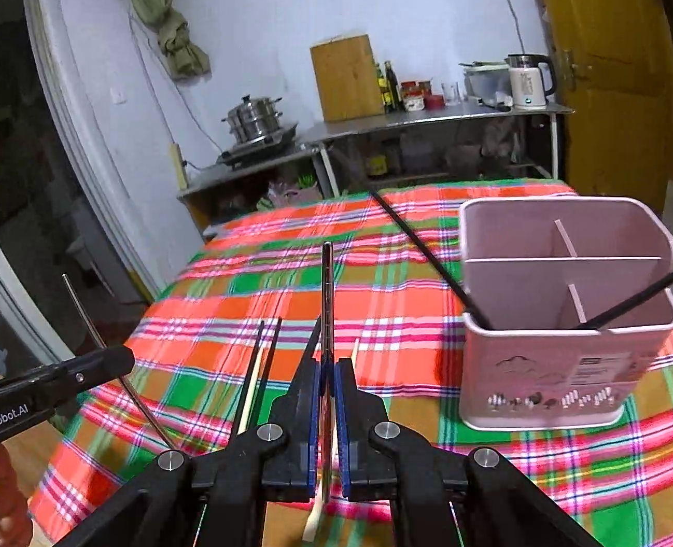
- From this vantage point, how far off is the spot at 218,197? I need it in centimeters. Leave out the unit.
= 154.3
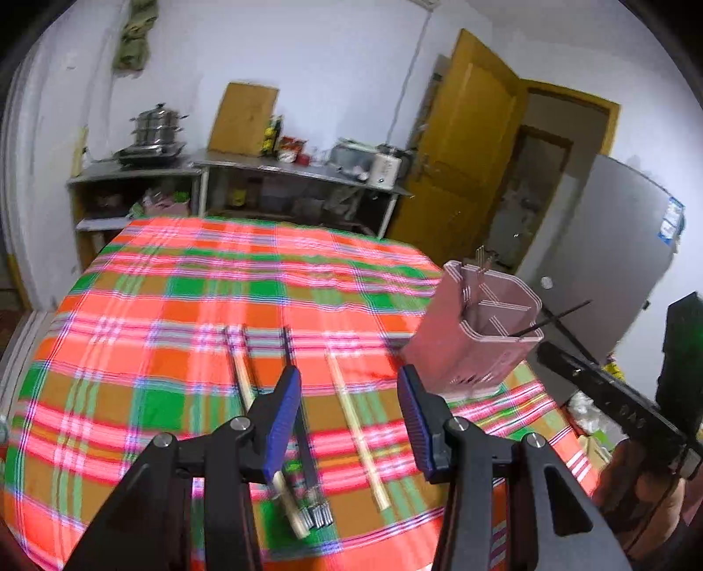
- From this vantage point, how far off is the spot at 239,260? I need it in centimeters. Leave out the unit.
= 42.5
